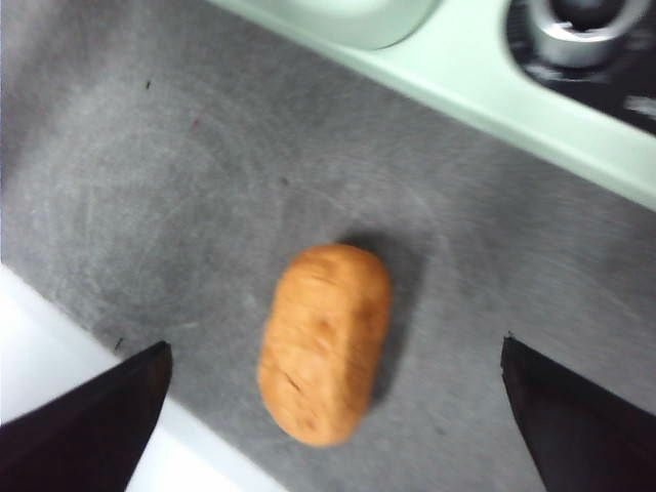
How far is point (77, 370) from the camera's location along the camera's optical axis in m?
0.290

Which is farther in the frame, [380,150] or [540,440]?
[380,150]

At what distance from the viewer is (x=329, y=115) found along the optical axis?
9.74 inches

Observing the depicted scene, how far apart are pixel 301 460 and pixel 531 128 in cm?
19.5

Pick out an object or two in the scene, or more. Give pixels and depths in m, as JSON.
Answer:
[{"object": "orange-brown potato", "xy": [326, 341], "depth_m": 0.191}]

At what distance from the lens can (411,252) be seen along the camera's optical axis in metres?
0.231

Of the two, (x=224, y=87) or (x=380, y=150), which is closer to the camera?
(x=380, y=150)

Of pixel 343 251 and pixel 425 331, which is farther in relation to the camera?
pixel 425 331

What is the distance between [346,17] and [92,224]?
0.211 metres

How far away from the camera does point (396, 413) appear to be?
0.231 metres

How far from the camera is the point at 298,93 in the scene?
0.253 m

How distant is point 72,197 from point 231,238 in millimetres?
117

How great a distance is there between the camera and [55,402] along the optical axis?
3.54 inches

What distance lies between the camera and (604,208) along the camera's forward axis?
0.679 ft

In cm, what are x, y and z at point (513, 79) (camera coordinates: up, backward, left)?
(6.0, -16.8, -6.4)

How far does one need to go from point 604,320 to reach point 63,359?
30.7 cm

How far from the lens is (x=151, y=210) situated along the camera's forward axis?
0.913 feet

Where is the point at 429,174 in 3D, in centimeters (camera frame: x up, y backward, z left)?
(3.5, -23.0, -4.7)
